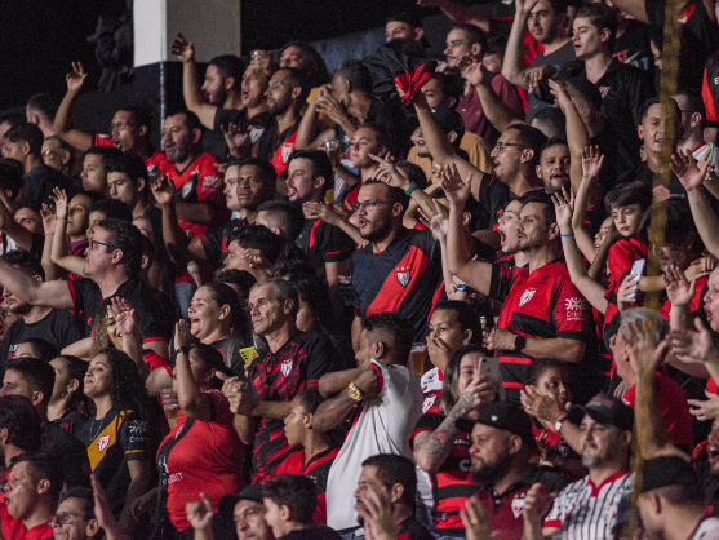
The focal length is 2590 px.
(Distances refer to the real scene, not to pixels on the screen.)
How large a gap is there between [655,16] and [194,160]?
4544 millimetres

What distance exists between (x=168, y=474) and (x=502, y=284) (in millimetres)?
1923

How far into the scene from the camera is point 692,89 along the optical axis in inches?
551

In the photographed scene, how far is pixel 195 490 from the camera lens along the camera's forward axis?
38.7 feet

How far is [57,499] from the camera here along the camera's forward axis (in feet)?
37.8

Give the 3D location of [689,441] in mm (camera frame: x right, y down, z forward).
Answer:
(1172, 607, 9166)

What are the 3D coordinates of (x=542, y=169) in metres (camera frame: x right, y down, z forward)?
(0.94, -0.51, 13.29)

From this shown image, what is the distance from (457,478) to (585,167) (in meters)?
2.65

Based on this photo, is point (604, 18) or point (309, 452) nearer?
point (309, 452)

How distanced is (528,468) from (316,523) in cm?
116

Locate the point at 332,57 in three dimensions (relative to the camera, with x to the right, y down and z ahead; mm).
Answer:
(-233, -1822, 22189)

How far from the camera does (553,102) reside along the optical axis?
1528cm

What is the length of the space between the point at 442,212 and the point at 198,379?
6.07ft

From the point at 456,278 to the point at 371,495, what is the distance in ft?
12.7

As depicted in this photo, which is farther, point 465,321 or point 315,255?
point 315,255

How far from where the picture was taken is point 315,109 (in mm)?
17752

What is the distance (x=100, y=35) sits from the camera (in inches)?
998

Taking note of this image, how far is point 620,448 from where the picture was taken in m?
8.83

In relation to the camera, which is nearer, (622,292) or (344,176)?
(622,292)

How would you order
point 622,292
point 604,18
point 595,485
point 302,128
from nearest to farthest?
1. point 595,485
2. point 622,292
3. point 604,18
4. point 302,128

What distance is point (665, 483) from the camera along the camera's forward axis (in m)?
8.31

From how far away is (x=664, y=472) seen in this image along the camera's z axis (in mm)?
8355

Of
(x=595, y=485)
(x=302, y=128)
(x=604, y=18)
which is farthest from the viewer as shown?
(x=302, y=128)
